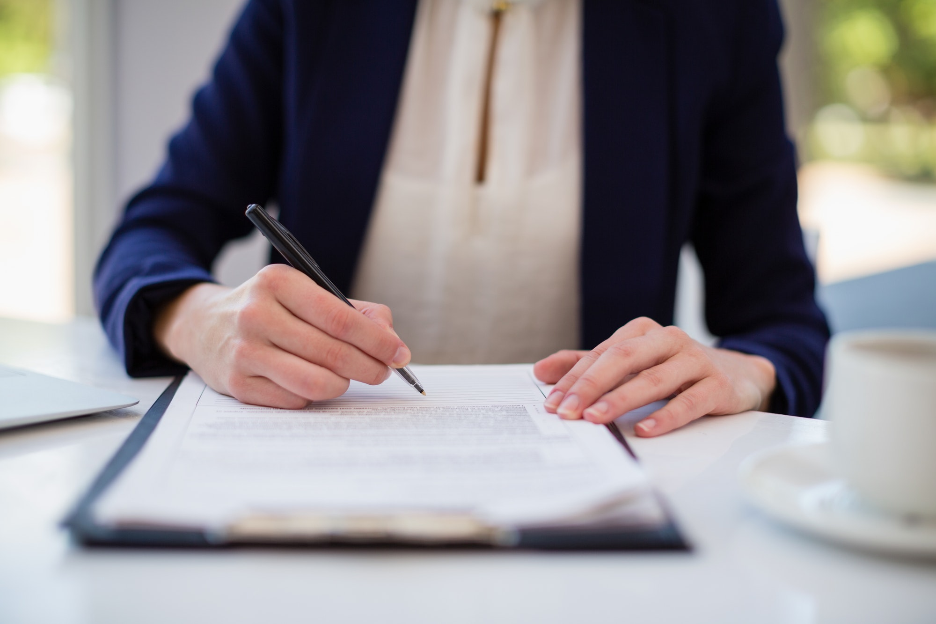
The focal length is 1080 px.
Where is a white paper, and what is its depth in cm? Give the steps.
Position in the image: (371, 455)
Edge pixels: (124, 470), (622, 448)
Size in pixels = √((622 - 124)² + (470 - 448)²) = 498 px
Real size ≈ 20.2 cm
Distance = focal length × real size / size in pixels = 1080 × 20.2 / 498 = 43.8 cm
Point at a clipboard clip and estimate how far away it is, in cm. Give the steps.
Position in the image: (364, 528)
Edge pixels: (215, 534), (515, 531)
Size in pixels = √((515 - 215)² + (534 - 531)²) = 300 px
Real size ≈ 10.7 cm
Distance = focal length × real size / size in pixels = 1080 × 10.7 / 300 = 38.5 cm
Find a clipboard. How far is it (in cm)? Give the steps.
Position in the image: (356, 525)
Edge pixels: (80, 502), (689, 544)
Size in pixels = √((689 - 80)² + (544 - 502)²) = 610 px
Real size ≈ 21.7 cm
Distance = focal length × real size / size in pixels = 1080 × 21.7 / 610 = 38.4 cm
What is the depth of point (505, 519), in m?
0.381
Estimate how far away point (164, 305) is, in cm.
62.8
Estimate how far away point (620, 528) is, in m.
0.392
